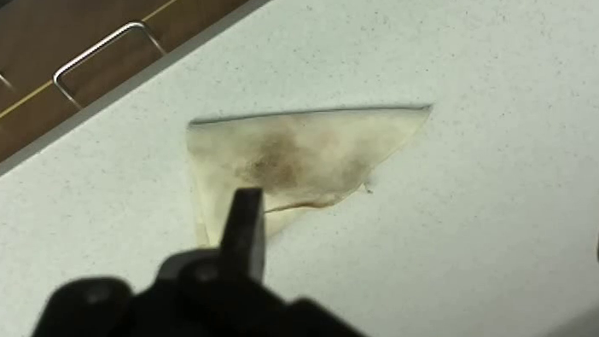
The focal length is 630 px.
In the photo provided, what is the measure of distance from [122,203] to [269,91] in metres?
0.17

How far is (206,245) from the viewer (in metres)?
0.62

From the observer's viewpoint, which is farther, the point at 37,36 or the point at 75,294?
the point at 37,36

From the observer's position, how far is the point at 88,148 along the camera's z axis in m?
0.53

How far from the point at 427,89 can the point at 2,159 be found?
388 mm

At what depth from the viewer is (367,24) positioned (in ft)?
1.68

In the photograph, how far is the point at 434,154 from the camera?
0.60 meters

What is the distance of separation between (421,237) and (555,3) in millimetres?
269

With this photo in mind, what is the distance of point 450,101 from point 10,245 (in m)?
0.42

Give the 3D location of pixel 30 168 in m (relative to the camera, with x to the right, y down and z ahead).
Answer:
(-0.226, 0.000, 0.532)

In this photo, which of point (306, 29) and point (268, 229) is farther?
point (268, 229)

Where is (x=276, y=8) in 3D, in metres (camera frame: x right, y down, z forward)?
(-0.019, -0.127, 0.488)

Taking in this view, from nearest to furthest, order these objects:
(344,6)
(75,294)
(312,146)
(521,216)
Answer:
(75,294)
(344,6)
(312,146)
(521,216)

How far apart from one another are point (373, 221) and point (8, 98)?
43.0cm

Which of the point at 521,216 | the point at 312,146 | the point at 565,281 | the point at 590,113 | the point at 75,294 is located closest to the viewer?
the point at 75,294

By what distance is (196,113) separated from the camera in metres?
0.53

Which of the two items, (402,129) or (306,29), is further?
(402,129)

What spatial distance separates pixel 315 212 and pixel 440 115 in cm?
15.3

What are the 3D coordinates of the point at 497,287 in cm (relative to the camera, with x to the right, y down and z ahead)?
(23.0, 13.8, 73.7)

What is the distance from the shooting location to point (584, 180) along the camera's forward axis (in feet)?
2.18

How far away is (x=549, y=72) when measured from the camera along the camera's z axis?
575 millimetres

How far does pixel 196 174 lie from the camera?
56.4cm

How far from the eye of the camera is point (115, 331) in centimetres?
10.3
